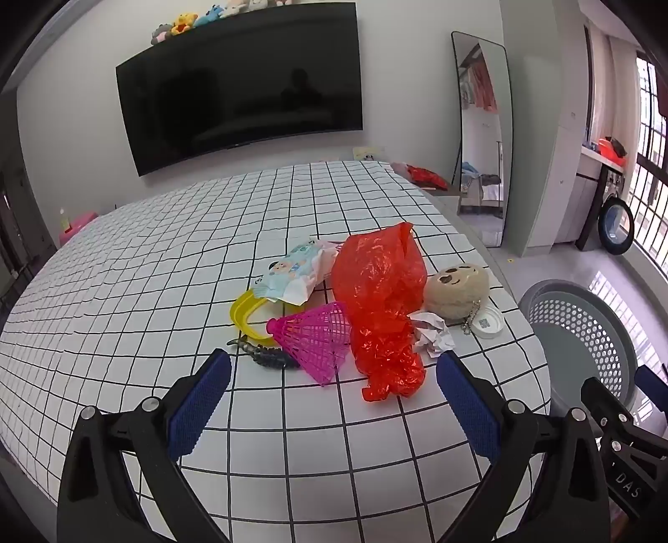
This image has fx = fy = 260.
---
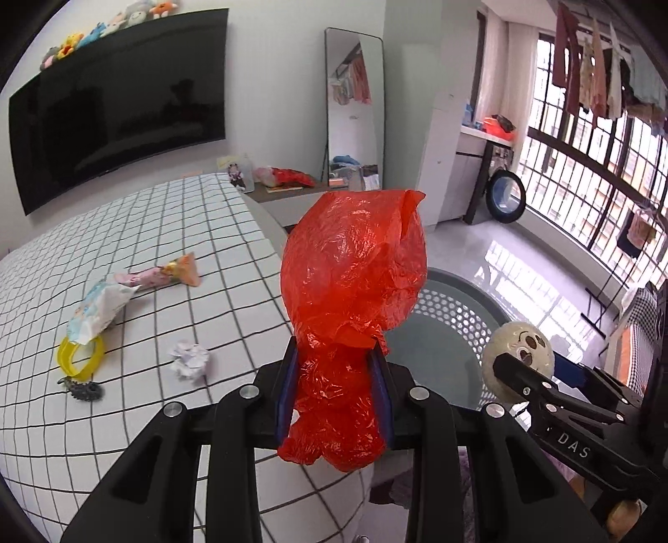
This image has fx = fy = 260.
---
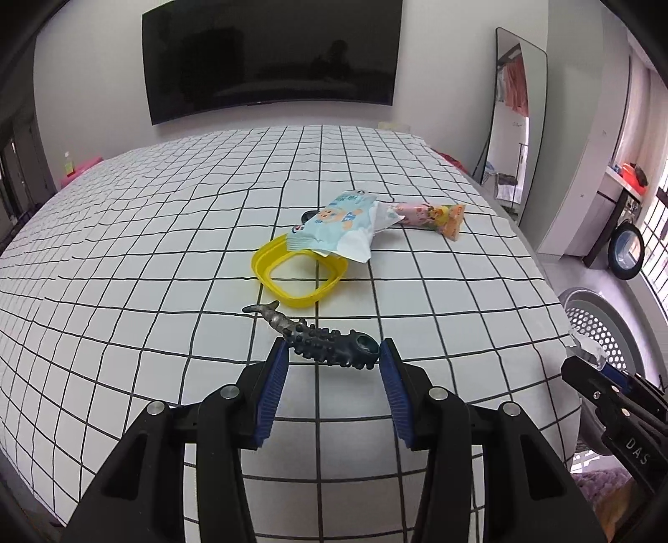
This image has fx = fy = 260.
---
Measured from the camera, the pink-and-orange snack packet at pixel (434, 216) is twenty-five centimetres away.
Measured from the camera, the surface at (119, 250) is twenty-four centimetres away.
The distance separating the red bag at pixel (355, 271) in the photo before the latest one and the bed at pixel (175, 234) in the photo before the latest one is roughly thirty-nine centimetres.
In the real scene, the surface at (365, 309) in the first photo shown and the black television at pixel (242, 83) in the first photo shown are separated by one hundred forty centimetres, point to point.
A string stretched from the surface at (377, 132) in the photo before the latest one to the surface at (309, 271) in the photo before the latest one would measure one hundred seventy-one centimetres.
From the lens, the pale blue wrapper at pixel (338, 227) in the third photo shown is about eighteen centimetres away.
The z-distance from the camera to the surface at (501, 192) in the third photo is one hundred thirty-two centimetres.
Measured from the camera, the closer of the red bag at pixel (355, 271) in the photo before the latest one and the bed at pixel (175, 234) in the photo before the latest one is the red bag.
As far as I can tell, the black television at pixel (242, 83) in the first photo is ninety-nine centimetres from the camera.
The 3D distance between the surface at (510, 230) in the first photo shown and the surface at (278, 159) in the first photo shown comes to one hundred sixty-six centimetres.
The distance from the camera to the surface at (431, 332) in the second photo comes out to forty-two centimetres.
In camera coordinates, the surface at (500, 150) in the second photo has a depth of one hundred seventy-four centimetres.
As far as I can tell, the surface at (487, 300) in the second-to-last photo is thirty-four centimetres from the camera.
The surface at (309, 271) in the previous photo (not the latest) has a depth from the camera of eleven centimetres.
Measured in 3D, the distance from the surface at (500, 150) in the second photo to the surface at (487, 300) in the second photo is two hundred twenty-four centimetres.
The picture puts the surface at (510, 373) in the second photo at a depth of thirteen centimetres.
